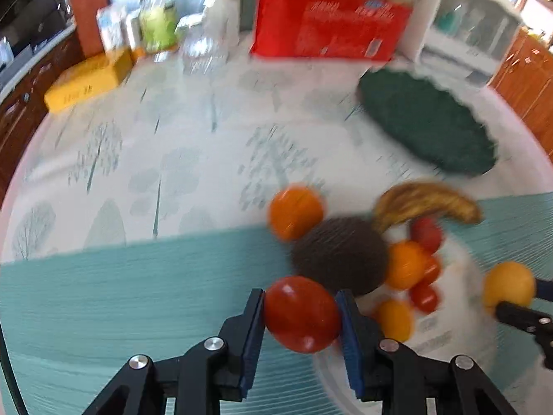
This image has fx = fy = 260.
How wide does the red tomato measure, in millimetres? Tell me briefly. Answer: Width-wise, the red tomato comes in at 37 mm.
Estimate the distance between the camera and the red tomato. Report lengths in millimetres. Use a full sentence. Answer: From the viewpoint of this photo, the red tomato is 99 mm away.
